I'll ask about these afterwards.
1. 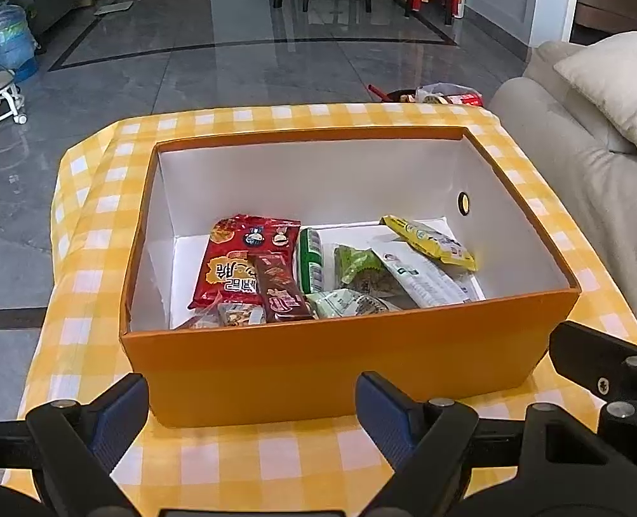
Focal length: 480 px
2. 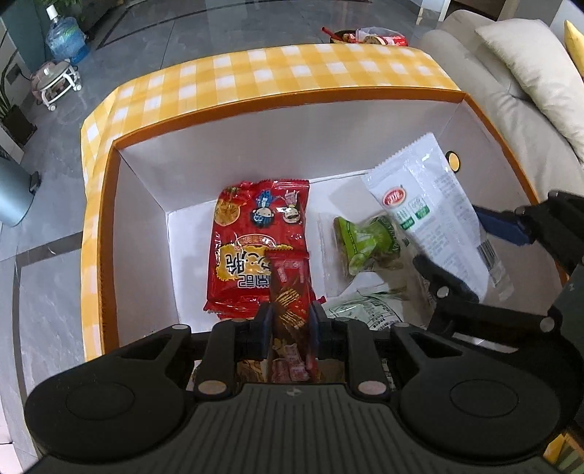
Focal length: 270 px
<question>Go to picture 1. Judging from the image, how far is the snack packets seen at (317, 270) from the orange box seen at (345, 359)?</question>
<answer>0.143 m</answer>
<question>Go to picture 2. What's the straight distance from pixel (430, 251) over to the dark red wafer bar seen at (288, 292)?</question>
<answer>0.093 m</answer>
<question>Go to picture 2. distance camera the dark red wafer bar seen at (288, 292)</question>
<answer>0.145 m</answer>
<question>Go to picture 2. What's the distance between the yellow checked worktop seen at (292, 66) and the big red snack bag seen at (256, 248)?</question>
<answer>0.302 m</answer>
